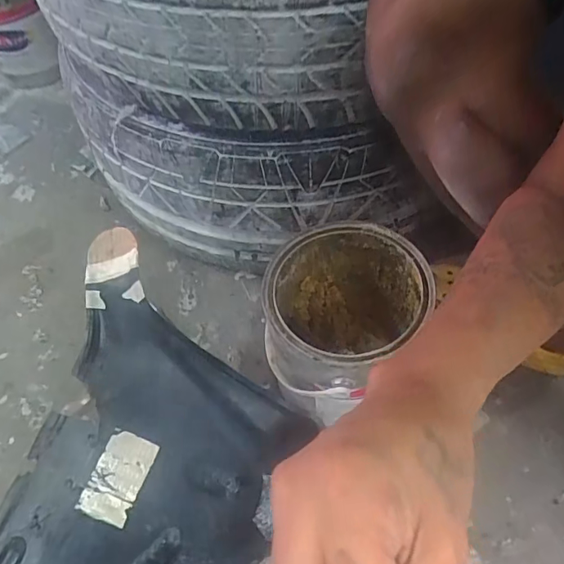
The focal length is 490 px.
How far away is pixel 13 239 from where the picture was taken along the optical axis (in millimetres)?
779

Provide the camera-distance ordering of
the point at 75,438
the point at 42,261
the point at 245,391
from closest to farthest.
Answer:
1. the point at 75,438
2. the point at 245,391
3. the point at 42,261

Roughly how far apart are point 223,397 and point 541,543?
369 mm

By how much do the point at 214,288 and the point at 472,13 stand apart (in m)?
0.492

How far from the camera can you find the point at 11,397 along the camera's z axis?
2.083 feet

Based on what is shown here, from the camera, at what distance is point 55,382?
643 mm

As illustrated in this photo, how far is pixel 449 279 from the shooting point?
2.149 ft

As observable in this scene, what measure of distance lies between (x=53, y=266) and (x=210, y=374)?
0.370 meters

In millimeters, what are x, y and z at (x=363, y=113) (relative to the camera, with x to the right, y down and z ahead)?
(80, -166, 486)

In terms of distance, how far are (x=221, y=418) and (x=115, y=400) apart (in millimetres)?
112

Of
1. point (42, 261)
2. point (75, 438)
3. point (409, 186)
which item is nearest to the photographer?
point (75, 438)

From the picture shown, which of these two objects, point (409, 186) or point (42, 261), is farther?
point (42, 261)

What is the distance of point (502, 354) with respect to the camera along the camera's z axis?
257 millimetres

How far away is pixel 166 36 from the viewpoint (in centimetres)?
43.0

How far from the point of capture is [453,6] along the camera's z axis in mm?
315

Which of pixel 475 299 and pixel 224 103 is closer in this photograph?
pixel 475 299

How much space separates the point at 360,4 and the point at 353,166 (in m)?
0.166

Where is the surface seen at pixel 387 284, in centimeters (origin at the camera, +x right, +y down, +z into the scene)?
(12.2, 0.2, 57.2)

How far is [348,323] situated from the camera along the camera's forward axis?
2.067 ft

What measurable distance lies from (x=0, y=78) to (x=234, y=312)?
72.7 cm

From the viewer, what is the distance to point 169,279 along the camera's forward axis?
72.2cm

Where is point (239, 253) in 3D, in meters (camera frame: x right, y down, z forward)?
(-0.057, -0.037, 0.654)

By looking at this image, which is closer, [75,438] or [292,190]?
[75,438]
